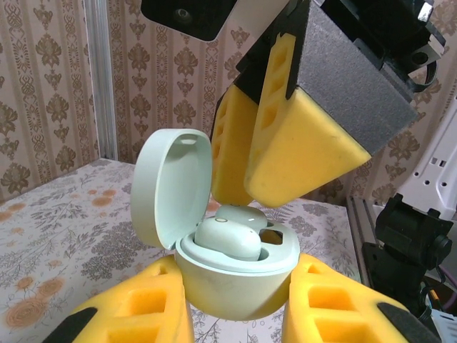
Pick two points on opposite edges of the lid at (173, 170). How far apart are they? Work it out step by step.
True size ≈ 3.7 cm
Edge pixels: (161, 247), (181, 128)
Size in pixels = sqrt((181 - 161)^2 + (247 - 128)^2) = 121 px
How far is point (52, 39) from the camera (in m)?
0.65
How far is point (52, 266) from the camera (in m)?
0.42
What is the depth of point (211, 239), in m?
0.08
